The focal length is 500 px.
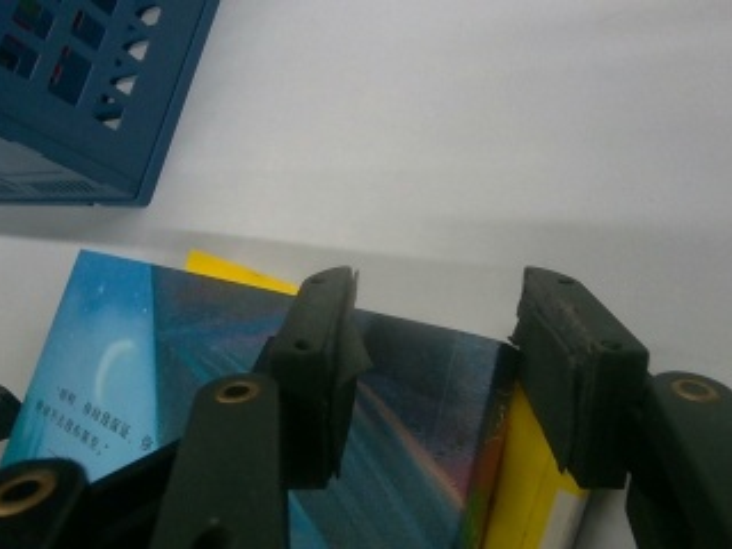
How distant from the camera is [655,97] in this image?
127 millimetres

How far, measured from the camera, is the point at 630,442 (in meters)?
0.069

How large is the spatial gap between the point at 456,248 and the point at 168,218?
0.464ft

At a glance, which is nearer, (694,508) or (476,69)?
(694,508)

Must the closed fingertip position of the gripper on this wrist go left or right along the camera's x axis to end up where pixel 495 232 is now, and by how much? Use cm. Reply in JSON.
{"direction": "right", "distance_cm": 2.2}

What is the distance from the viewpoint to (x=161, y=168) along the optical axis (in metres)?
0.240

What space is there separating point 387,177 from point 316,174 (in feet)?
0.103

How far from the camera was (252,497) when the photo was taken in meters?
0.051

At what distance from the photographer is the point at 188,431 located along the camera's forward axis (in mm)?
61

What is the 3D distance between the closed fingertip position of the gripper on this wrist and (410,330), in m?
0.013

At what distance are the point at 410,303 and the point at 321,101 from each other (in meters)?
0.094

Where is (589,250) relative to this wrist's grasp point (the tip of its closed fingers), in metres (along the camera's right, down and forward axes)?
(0.043, -0.013, 0.014)

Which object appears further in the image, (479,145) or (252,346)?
(479,145)

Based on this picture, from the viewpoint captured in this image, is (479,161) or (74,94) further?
(74,94)

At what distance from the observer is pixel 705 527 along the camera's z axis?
0.158 feet

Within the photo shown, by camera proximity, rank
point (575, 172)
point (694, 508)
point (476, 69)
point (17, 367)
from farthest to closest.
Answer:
point (17, 367), point (476, 69), point (575, 172), point (694, 508)

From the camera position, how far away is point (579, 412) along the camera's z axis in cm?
7.1

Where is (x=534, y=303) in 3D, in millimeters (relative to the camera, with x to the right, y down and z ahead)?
(30, 5, 87)

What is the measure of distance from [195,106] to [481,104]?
14.8 cm

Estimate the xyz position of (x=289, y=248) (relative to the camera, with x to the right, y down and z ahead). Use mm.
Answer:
(-27, -9, 182)

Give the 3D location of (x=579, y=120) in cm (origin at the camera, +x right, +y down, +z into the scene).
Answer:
(6.0, -4.4, 13.7)

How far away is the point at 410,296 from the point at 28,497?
0.108m

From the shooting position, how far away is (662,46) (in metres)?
0.130

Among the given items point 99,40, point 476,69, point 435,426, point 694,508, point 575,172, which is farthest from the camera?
point 99,40

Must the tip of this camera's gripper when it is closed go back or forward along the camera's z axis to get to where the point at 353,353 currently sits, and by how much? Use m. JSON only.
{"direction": "back", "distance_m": 0.023}

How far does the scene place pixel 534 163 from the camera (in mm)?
140

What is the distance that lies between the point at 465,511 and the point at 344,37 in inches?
6.95
